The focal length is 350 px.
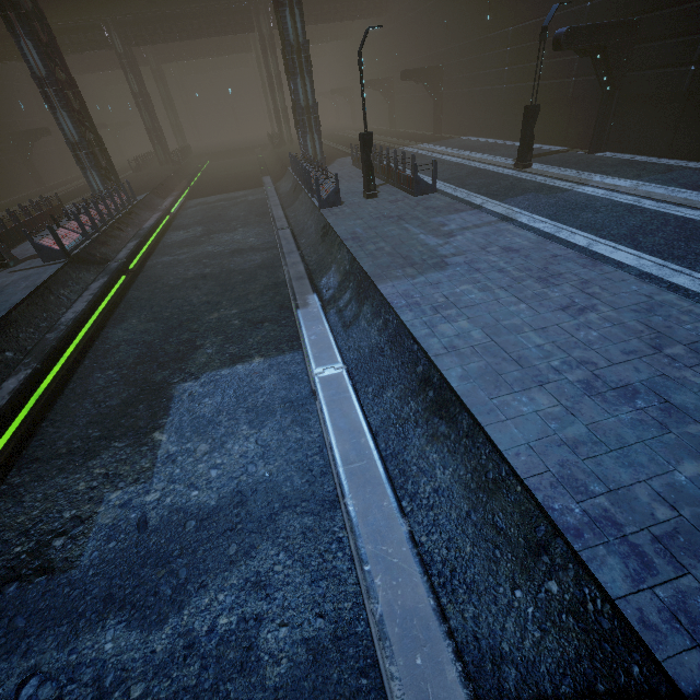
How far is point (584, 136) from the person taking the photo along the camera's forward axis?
1841 centimetres

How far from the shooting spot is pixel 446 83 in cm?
2906

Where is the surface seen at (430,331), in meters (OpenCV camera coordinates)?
(1.53, -0.34, 6.64)

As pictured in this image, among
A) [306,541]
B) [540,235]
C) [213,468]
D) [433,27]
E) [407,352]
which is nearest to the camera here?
[306,541]

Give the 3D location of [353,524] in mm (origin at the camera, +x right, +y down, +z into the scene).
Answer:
(46, 2097, 4207)

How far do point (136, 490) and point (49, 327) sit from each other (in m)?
7.98

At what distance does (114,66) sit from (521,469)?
62717 mm

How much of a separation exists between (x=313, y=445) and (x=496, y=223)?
9.09m

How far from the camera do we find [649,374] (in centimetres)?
509

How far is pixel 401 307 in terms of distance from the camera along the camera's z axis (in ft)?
24.6

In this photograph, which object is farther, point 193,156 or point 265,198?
point 193,156

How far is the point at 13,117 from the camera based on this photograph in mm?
35469

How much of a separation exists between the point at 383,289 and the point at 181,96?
75.9 metres

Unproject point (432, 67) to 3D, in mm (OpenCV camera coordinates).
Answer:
(6776, -23199, 28719)

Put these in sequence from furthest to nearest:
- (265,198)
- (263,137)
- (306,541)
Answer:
(263,137) → (265,198) → (306,541)

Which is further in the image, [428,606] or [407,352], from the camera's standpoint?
[407,352]

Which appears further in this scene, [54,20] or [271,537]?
[54,20]

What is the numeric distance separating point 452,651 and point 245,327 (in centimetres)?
840

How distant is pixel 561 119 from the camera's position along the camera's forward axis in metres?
19.5

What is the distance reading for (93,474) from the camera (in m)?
6.25

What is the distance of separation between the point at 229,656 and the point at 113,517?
296 cm

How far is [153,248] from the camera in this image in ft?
56.2

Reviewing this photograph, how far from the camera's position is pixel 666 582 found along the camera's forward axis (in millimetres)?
3086
